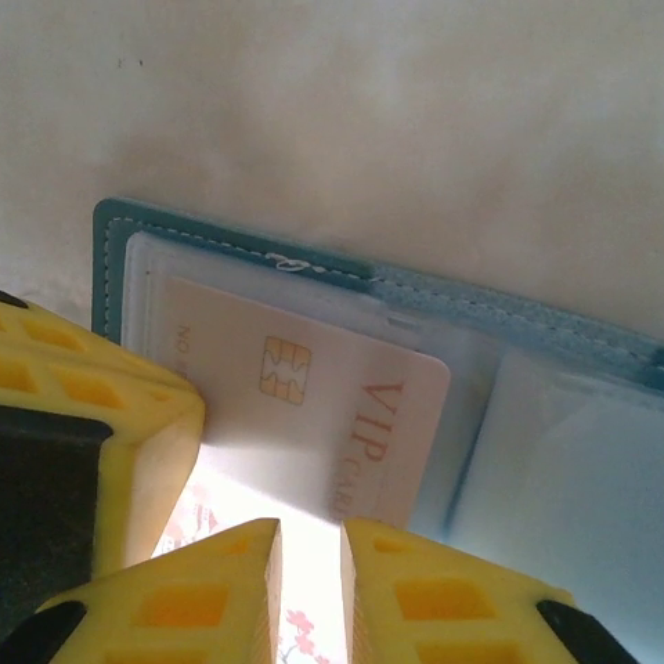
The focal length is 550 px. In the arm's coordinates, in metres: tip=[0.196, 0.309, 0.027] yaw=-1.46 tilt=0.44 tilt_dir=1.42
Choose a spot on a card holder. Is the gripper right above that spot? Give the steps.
Card holder: pixel (587, 459)
Where the gripper would land: (333, 510)
Error right in the image ≈ 0.040 m
Error up in the image ≈ 0.020 m
Image right, in the arm's axes = (cos(yaw), sin(yaw)) = (cos(-1.46), sin(-1.46)) = (0.111, -0.994)
Image up, in the arm's axes = (-sin(yaw), cos(yaw)) = (0.994, 0.111)
Move = error right × image right + error up × image up = 0.040 × (0.111, -0.994) + 0.020 × (0.994, 0.111) = (0.024, -0.038) m
Goal = tip + move = (0.196, 0.309) + (0.024, -0.038) = (0.220, 0.271) m
Distance to move = √(0.024² + (-0.038)²) = 0.045 m
Lined up (within 0.02 m)? 0.045 ≥ 0.02, so no
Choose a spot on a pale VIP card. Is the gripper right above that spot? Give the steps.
Pale VIP card: pixel (325, 411)
Where the gripper would land: (333, 510)
Error right in the image ≈ -0.002 m
Error up in the image ≈ 0.021 m
Image right, in the arm's axes = (cos(yaw), sin(yaw)) = (cos(-1.46), sin(-1.46)) = (0.111, -0.994)
Image up, in the arm's axes = (-sin(yaw), cos(yaw)) = (0.994, 0.111)
Move = error right × image right + error up × image up = -0.002 × (0.111, -0.994) + 0.021 × (0.994, 0.111) = (0.021, 0.004) m
Goal = tip + move = (0.196, 0.309) + (0.021, 0.004) = (0.217, 0.313) m
Distance to move = √(0.021² + 0.004²) = 0.021 m
Lined up (within 0.02 m)? 0.021 ≥ 0.02, so no
